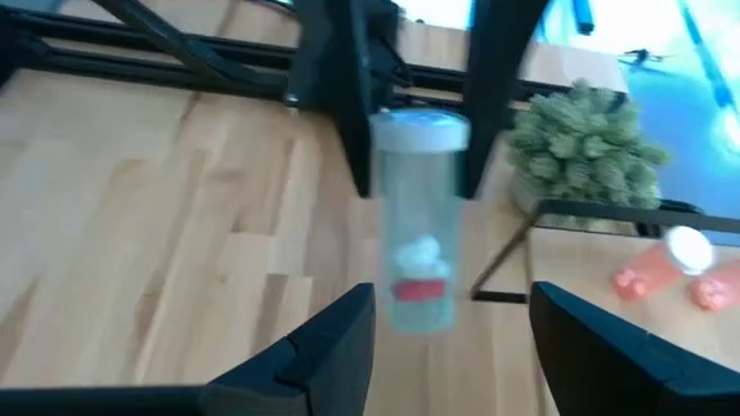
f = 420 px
If the white cap at pixel (409, 130) stays put, which way does the pink bottle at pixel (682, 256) go to reach it, right or left?
left
From the camera's view, does the white cap at pixel (409, 130) sit to the right or to the left of the potted plant?
left
would the gripper's fingertips end up short of the potted plant after going 0.7 meters forward? (Y/N)
N
To head to the pink bottle, should the potted plant move down or up in the image?
down
If the pink bottle stays put, does the white cap at pixel (409, 130) need a nudge closer to the camera or farther from the camera to meet it?
farther
